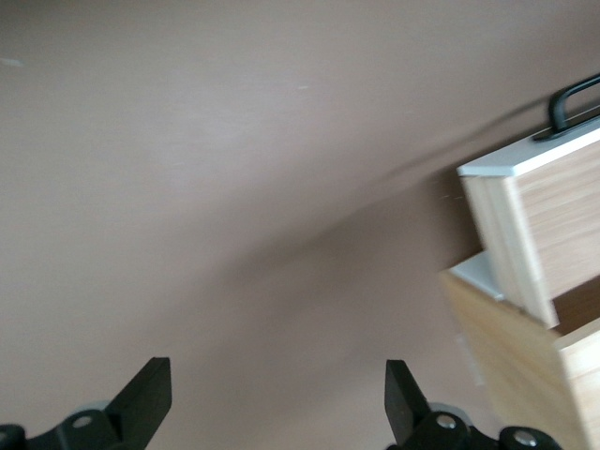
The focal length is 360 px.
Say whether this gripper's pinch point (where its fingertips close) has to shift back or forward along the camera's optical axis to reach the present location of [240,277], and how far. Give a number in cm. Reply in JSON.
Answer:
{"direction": "forward", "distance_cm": 30.4}

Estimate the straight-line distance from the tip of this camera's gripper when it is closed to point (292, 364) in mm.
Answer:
365

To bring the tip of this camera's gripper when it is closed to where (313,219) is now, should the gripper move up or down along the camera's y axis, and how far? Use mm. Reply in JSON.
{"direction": "up", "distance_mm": 74}

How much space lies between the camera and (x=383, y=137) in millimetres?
451

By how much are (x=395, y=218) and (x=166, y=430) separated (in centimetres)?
42.9

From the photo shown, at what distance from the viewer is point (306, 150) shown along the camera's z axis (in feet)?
1.451

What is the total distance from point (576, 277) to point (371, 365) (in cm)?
27.8

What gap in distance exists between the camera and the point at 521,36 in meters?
0.443

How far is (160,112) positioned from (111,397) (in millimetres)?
374

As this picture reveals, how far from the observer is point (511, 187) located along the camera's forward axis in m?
0.319

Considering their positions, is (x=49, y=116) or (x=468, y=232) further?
(x=468, y=232)

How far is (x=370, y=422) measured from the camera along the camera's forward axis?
546mm

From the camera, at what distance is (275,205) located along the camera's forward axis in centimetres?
45.3

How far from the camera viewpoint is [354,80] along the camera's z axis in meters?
0.431

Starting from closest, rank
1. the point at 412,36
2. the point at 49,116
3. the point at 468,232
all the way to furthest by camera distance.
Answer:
the point at 49,116 → the point at 412,36 → the point at 468,232

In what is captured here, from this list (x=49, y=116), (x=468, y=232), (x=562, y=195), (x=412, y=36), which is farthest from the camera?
(x=468, y=232)

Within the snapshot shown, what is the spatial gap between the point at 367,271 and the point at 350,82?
24.0cm

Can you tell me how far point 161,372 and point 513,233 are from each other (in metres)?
0.320

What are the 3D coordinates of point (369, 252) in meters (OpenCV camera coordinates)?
(0.089, 0.031, 0.485)

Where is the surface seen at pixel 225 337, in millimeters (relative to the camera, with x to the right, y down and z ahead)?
(-103, 145, 484)

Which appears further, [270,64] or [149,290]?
[149,290]

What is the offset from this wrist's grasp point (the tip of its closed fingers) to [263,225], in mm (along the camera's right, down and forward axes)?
(-38, -67, 292)

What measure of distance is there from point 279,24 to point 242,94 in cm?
8.8

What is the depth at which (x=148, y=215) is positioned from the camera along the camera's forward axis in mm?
434

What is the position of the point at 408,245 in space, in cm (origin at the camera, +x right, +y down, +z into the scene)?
(14.2, 2.2, 48.9)

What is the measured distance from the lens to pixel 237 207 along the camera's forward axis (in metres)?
0.447
